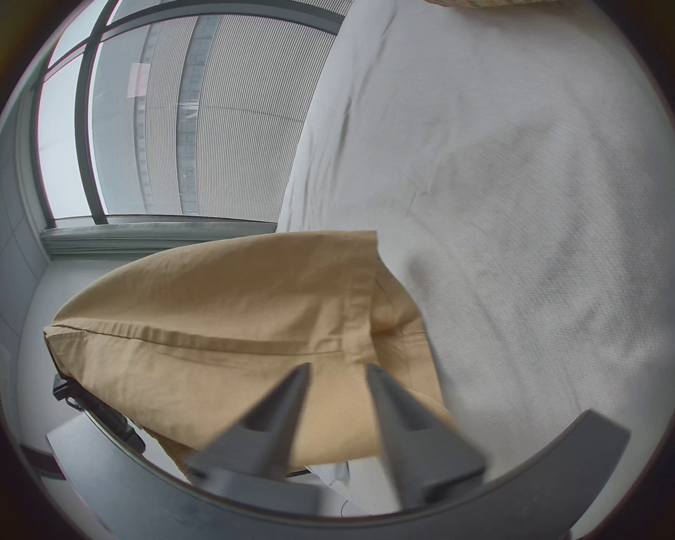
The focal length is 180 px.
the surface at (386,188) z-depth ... 9 inches
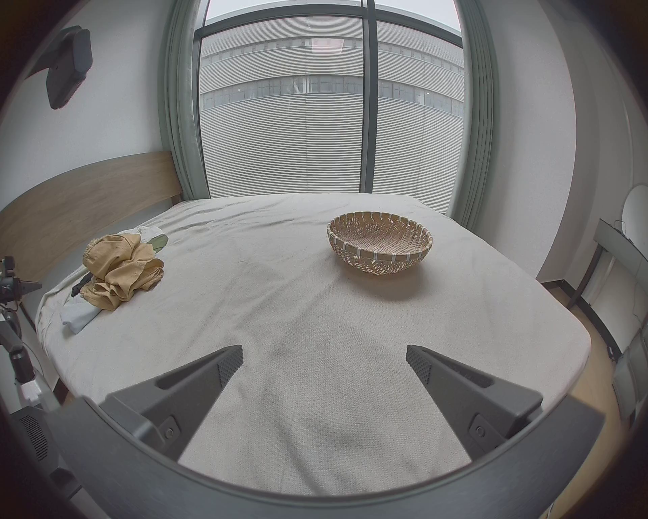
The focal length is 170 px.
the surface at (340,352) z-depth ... 9 inches
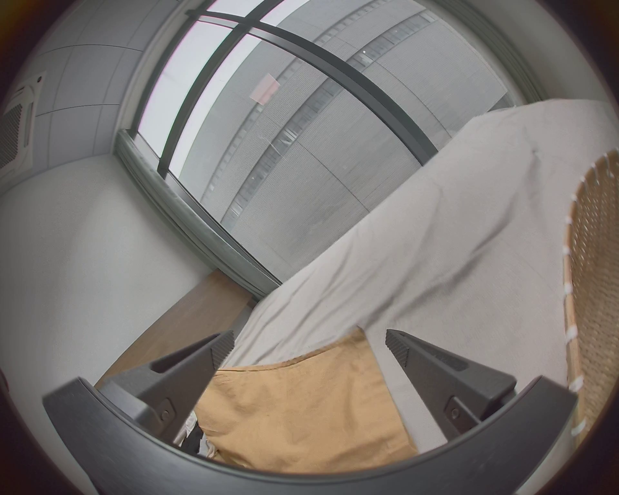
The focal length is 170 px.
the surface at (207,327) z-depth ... 38 inches
